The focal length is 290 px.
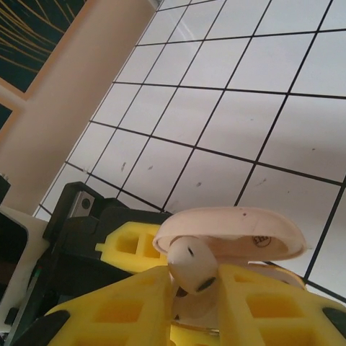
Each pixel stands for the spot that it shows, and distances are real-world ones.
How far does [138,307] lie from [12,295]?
0.089 metres

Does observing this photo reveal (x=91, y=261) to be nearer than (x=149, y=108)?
Yes

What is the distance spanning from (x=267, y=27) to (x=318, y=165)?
0.255m

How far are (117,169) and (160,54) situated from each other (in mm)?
254

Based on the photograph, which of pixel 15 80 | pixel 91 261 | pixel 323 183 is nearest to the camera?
pixel 91 261

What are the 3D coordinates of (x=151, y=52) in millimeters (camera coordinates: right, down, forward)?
(-43, -248, 591)

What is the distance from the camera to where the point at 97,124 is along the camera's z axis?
0.593 metres

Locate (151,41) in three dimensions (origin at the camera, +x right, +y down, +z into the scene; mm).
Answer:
(-45, -279, 611)

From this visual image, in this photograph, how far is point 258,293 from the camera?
69 millimetres

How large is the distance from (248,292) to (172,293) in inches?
1.26

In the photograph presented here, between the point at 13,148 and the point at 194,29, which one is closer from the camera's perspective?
the point at 194,29

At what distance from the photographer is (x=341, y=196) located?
0.266m

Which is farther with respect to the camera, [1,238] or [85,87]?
[85,87]

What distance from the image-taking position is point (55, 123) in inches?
25.36

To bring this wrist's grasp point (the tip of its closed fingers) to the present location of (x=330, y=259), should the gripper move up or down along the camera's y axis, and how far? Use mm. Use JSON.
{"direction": "down", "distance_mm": 44}

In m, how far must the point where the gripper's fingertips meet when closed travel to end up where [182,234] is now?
0.015

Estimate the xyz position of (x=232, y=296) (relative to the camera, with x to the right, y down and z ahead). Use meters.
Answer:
(0.014, 0.030, 0.068)

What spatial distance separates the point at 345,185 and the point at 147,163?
0.913 ft

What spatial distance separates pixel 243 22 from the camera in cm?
46.5

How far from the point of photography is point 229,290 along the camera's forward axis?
71 millimetres

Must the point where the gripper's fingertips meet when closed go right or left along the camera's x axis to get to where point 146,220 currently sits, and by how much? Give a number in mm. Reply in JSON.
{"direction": "left", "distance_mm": 19}

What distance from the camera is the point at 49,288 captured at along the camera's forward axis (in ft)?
0.416

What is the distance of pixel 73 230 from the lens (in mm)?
137

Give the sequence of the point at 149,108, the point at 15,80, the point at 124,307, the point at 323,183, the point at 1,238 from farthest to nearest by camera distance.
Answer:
the point at 15,80
the point at 149,108
the point at 323,183
the point at 1,238
the point at 124,307

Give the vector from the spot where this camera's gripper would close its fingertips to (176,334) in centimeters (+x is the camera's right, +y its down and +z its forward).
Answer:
(-0.5, 2.3, 1.0)

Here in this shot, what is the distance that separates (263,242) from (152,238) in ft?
0.160

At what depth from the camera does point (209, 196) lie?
35.7 centimetres
